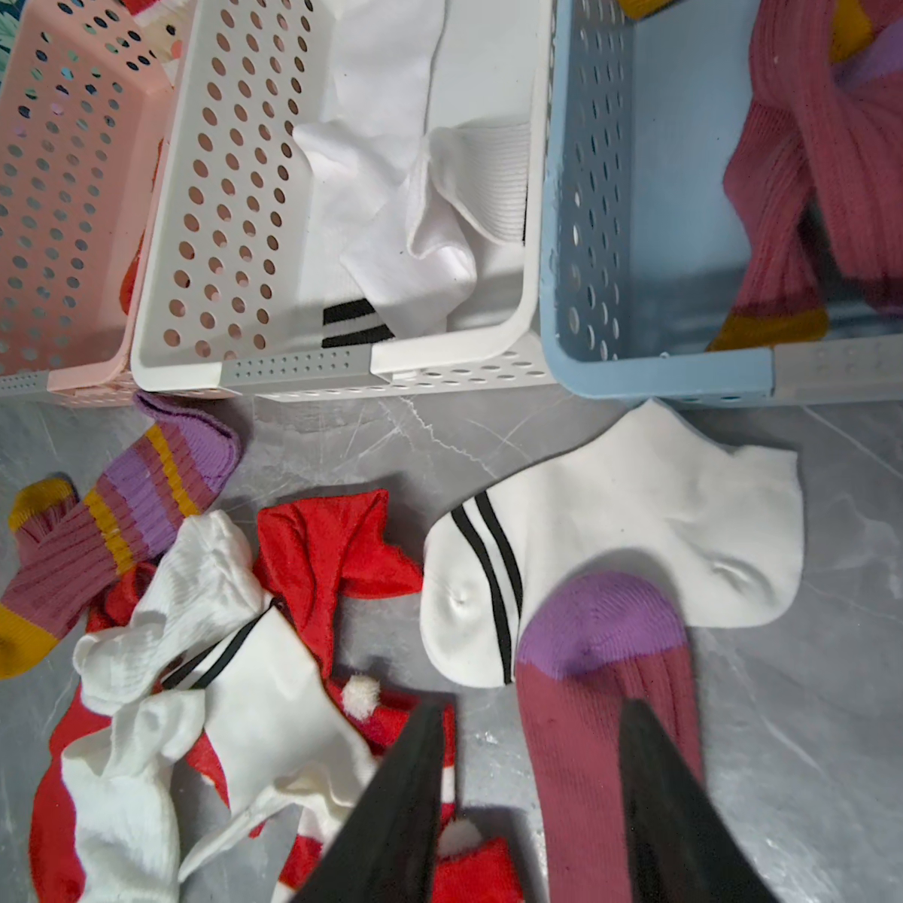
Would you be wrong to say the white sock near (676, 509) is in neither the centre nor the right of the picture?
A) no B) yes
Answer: B
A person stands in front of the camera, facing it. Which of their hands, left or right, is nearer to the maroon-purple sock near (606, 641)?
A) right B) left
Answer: B
